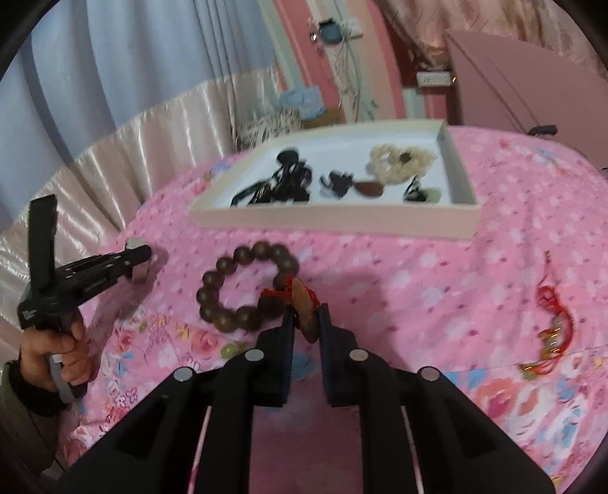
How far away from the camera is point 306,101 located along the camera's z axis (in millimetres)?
902

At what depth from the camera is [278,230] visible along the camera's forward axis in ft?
0.793

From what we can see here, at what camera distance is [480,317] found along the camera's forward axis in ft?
0.365

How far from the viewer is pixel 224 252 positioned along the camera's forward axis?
9.69 inches

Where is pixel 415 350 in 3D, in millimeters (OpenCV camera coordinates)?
(64, 57, 115)

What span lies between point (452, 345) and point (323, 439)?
88mm

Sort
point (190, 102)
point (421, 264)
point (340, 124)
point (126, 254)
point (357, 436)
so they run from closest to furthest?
1. point (357, 436)
2. point (421, 264)
3. point (126, 254)
4. point (190, 102)
5. point (340, 124)

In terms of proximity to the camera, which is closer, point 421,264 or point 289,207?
point 421,264

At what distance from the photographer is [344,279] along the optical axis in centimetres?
17.2

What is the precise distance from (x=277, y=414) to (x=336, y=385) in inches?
2.95

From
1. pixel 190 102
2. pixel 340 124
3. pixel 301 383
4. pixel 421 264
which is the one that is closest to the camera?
pixel 301 383

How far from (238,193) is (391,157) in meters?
0.218

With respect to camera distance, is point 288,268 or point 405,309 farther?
point 288,268

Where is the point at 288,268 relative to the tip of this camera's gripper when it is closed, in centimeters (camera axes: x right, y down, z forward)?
(-1.4, -2.2, 5.3)

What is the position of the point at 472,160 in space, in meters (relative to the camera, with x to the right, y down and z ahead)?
(0.217, -0.115, 0.229)

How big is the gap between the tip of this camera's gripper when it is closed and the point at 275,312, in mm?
38

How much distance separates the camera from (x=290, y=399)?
0.377 feet

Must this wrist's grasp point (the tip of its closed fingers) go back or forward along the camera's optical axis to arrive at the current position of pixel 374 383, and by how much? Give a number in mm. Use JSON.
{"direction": "back", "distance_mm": 71}

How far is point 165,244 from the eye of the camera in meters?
0.313

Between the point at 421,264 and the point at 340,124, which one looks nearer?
the point at 421,264

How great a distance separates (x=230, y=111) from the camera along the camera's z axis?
67.6 cm

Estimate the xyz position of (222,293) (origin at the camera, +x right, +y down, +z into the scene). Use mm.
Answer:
(-73, 39, 198)

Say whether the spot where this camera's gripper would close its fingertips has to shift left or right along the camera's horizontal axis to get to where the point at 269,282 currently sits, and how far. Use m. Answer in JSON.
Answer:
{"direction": "left", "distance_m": 0.030}

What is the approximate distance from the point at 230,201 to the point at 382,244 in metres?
0.243

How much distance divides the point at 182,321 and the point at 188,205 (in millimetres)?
270

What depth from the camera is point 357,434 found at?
9.0 centimetres

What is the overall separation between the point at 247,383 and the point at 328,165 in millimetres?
314
